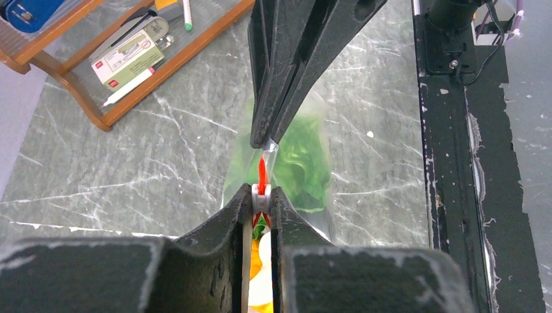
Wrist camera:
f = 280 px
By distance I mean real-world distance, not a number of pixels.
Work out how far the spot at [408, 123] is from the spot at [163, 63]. 42.8 centimetres.
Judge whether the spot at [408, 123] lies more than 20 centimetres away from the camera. Yes.
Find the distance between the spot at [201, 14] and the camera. 54.6 centimetres.
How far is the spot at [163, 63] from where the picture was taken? 50.7 centimetres.
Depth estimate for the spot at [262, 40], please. 15.8 centimetres.
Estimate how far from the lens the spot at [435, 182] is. 38.6 centimetres.
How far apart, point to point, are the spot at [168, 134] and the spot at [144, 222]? 14.7 centimetres.
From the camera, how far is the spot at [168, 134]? 47.9 centimetres.
